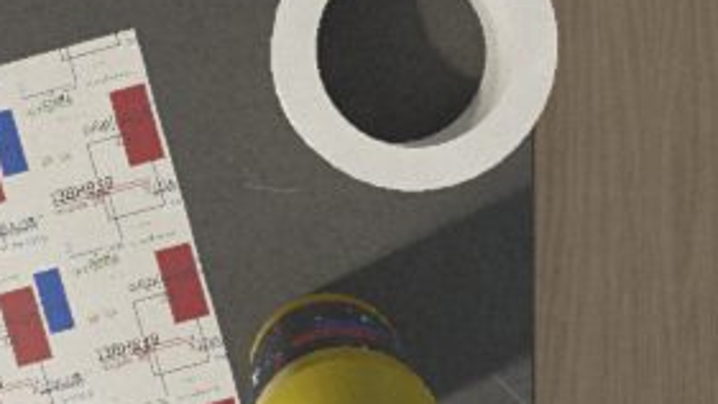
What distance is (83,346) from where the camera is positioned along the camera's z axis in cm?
42.8

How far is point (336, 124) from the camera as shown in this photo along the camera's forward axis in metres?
0.381

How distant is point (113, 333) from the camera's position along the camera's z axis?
0.428 metres

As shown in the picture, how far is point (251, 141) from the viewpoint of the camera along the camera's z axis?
16.79 inches

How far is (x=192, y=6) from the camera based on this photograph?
1.373ft
